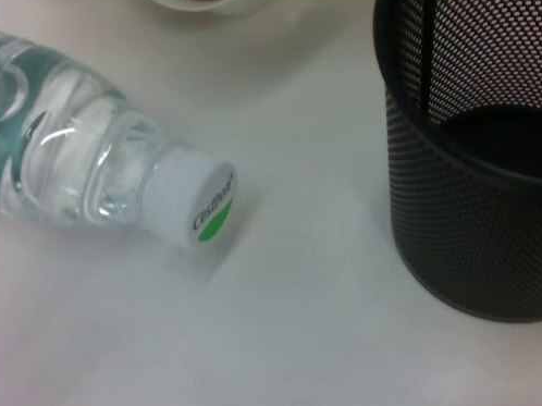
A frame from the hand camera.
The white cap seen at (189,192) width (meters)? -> Approximately 0.029 meters.
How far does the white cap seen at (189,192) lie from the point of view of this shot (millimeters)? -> Around 205 millimeters.
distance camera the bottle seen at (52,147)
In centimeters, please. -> About 21.2 centimeters from the camera.
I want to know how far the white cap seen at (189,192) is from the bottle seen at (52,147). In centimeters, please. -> roughly 4.8 centimeters
